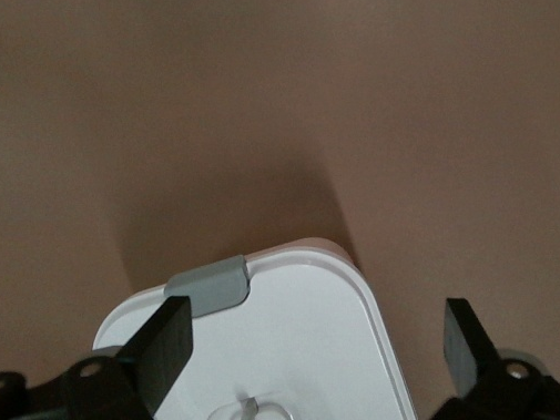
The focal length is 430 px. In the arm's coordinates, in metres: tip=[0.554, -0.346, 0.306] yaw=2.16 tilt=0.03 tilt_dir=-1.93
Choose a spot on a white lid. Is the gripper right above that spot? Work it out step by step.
White lid: pixel (303, 348)
Going straight down, the gripper lands at: (341, 198)
Offset right in the picture ≈ -0.026 m
Offset up in the picture ≈ -0.092 m
Picture right, in the arm's axes = (cos(yaw), sin(yaw)) = (cos(2.16), sin(2.16)) = (-0.556, 0.831)
Picture up, in the arm's axes = (-sin(yaw), cos(yaw)) = (-0.831, -0.556)
Move = offset right · picture right + offset up · picture up = -0.026 · (-0.556, 0.831) + (-0.092) · (-0.831, -0.556) = (0.091, 0.030) m
Goal = tip + move = (0.554, -0.346) + (0.091, 0.030) = (0.645, -0.316) m
Length of the move = √(0.091² + 0.030²) = 0.096 m
Lined up (within 0.02 m)? 0.096 ≥ 0.02, so no
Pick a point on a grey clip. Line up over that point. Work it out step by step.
Grey clip: pixel (216, 286)
Going straight down, the gripper lands at: (341, 198)
Offset right in the picture ≈ -0.087 m
Offset up in the picture ≈ -0.039 m
Picture right, in the arm's axes = (cos(yaw), sin(yaw)) = (cos(2.16), sin(2.16)) = (-0.556, 0.831)
Picture up, in the arm's axes = (-sin(yaw), cos(yaw)) = (-0.831, -0.556)
Move = offset right · picture right + offset up · picture up = -0.087 · (-0.556, 0.831) + (-0.039) · (-0.831, -0.556) = (0.081, -0.051) m
Goal = tip + move = (0.554, -0.346) + (0.081, -0.051) = (0.635, -0.397) m
Length of the move = √(0.081² + (-0.051)²) = 0.096 m
Already lined up (within 0.02 m)? 0.096 ≥ 0.02, so no
